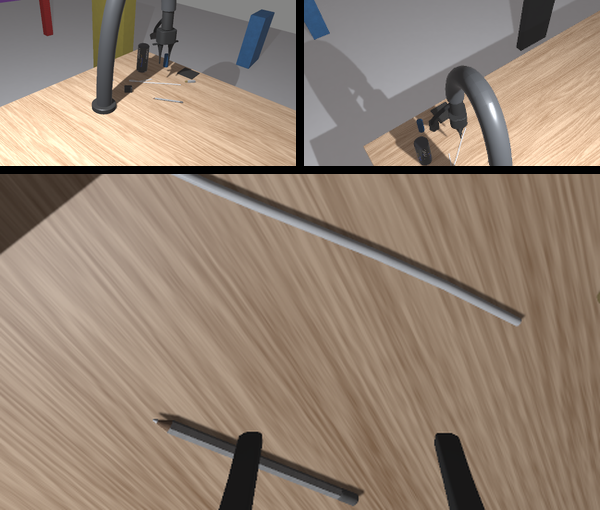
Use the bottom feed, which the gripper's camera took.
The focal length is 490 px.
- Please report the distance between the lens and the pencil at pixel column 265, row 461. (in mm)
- 263 millimeters
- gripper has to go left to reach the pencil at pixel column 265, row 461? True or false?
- True
